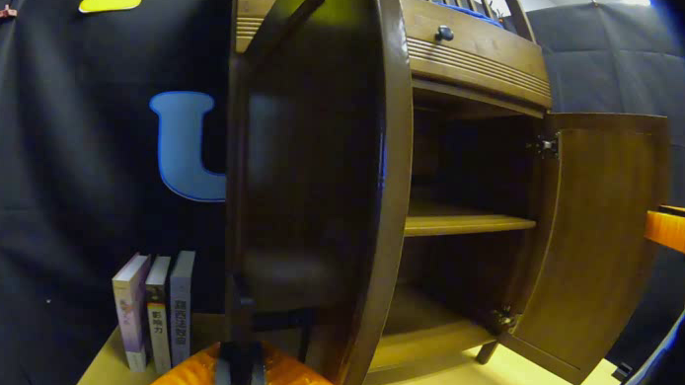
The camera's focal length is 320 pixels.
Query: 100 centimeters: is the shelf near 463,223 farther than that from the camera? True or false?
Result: false
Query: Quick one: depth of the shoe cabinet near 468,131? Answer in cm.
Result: roughly 75.9 centimeters
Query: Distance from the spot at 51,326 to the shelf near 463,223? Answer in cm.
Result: roughly 110.9 centimeters
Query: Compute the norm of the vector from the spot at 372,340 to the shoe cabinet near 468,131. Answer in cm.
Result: roughly 76.3 centimeters
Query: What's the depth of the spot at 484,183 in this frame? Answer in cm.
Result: roughly 70.5 centimeters
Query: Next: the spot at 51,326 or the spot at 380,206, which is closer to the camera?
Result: the spot at 380,206
